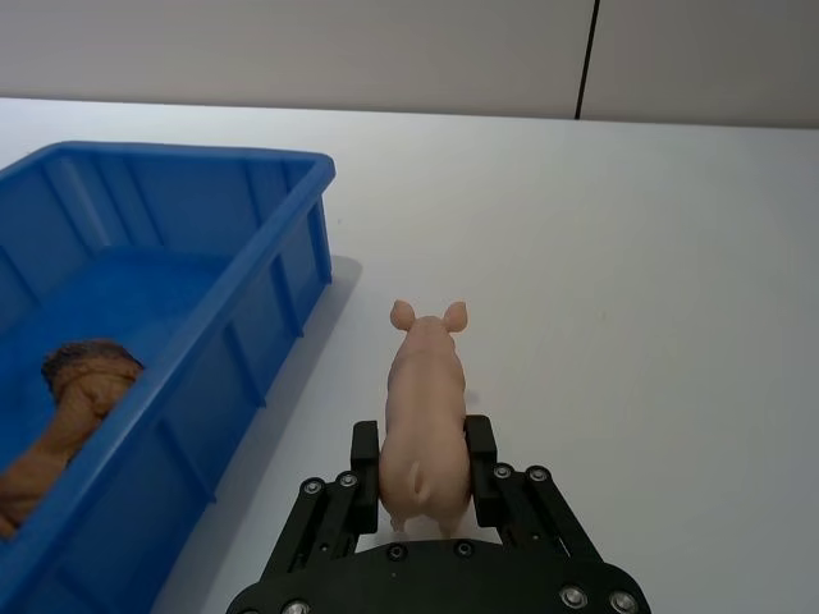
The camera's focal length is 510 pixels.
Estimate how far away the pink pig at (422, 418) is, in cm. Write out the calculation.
Actual span ≈ 2.5 cm
Endpoints: (387, 418), (463, 418)
Span in pixels = 463 − 387 = 76 px
Distance = focal length × actual span ÷ span in pixels = 510 × 2.5 ÷ 76 = 16.8 cm
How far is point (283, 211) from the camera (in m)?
0.229
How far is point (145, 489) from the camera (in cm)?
15.5
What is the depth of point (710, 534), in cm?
18.2
